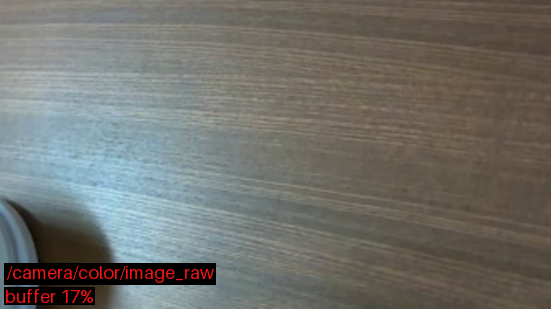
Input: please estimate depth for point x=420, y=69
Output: approximately 34.1 cm
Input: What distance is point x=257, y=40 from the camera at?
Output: approximately 38.1 cm
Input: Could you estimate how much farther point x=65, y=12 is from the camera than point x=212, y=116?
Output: approximately 6.8 cm
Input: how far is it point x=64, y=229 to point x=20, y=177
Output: approximately 6.7 cm
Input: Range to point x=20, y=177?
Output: approximately 42.2 cm
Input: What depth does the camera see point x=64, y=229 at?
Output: approximately 39.7 cm
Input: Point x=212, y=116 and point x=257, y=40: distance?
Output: approximately 6.1 cm
